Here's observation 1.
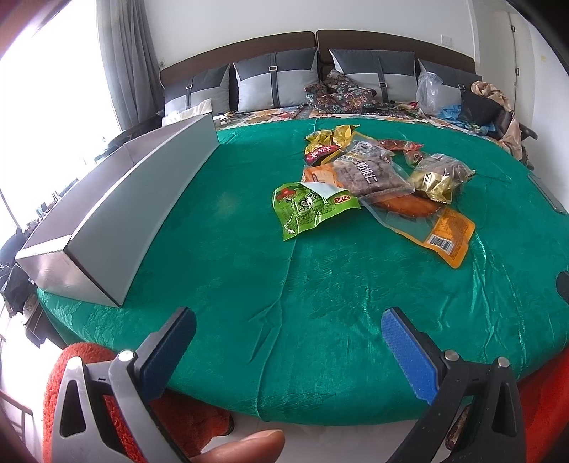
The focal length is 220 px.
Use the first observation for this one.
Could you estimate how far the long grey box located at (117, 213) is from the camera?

The z-distance from the camera to the long grey box located at (117, 213) is 193 millimeters.

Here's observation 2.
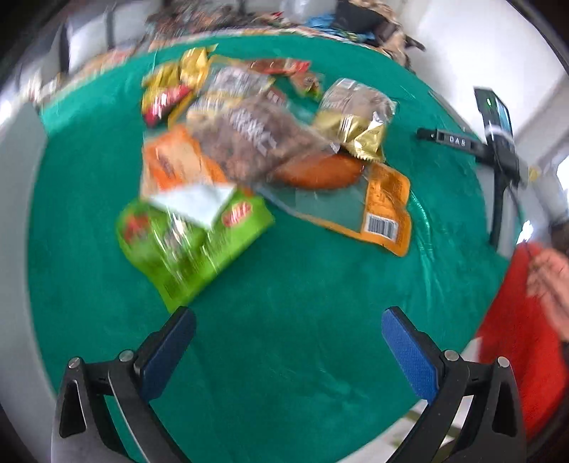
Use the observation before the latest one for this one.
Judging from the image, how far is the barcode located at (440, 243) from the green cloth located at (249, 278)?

Measured in 3D, the distance from the barcode located at (440, 243) to the green cloth located at (249, 278) is 204 millimeters.

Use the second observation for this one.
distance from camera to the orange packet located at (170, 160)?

From the look of it, the orange packet located at (170, 160) is 139 millimeters from the camera.

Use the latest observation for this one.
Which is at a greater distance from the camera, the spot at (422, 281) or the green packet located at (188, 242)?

For the spot at (422, 281) versus the green packet located at (188, 242), the deeper object is the spot at (422, 281).

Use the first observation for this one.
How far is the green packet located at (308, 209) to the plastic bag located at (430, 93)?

The green packet located at (308, 209) and the plastic bag located at (430, 93) are 1444 millimeters apart.

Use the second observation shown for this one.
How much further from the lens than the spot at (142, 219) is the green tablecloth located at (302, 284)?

The range offset of the green tablecloth located at (302, 284) beyond the spot at (142, 219) is 39 millimeters.

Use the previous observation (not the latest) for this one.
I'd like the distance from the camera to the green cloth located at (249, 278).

Relative to the camera, the green cloth located at (249, 278) sits at a depth of 205 millimeters.

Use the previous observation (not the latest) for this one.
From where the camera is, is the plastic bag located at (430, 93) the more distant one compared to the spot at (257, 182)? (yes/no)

Yes

